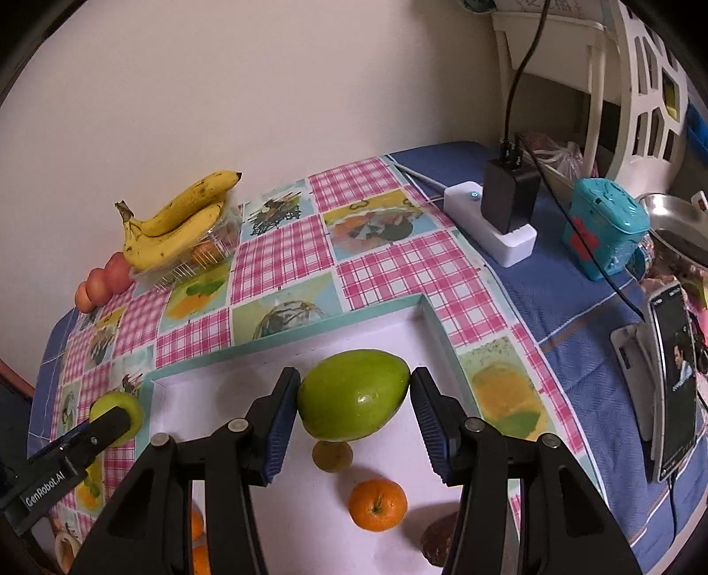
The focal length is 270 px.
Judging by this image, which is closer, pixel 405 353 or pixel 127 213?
pixel 405 353

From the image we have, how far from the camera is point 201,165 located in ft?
1.202

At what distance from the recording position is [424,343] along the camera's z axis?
0.212m

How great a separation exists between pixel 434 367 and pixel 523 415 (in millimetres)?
82

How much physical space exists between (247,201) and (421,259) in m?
0.341

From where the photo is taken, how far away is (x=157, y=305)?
32.6cm

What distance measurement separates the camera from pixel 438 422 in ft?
0.255

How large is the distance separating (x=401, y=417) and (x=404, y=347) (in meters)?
0.058

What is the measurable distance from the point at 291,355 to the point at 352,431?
0.140 m

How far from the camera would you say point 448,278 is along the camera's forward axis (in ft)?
0.783

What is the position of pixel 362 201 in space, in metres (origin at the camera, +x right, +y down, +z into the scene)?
(0.013, -0.140, 0.354)

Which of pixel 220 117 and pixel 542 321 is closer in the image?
pixel 542 321

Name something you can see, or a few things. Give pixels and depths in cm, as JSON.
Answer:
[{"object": "small round yellowish fruit", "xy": [332, 456], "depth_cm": 15.6}, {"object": "green mango-shaped fruit", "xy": [353, 394], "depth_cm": 10.1}]

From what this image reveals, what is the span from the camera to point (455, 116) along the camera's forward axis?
39.0 centimetres

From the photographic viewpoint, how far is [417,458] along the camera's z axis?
162 millimetres

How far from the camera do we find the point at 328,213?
1.162 feet

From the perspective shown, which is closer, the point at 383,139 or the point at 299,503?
the point at 299,503

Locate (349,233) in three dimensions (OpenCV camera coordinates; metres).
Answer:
(-0.004, -0.081, 0.304)
